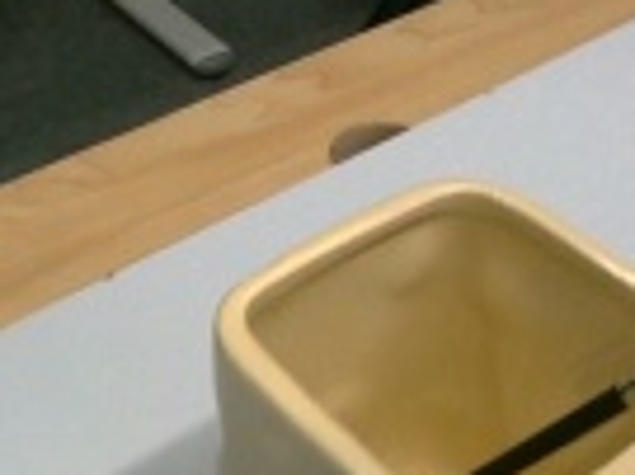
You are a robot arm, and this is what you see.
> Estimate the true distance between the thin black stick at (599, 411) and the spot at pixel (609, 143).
0.255 m.
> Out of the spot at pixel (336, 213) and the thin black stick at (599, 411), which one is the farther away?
The spot at pixel (336, 213).
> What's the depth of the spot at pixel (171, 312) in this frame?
0.358 m.
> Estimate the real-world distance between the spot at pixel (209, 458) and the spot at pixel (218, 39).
1.384 m.
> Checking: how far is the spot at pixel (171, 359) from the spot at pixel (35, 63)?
1.400 m.
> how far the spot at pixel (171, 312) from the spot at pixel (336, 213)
0.081 m.
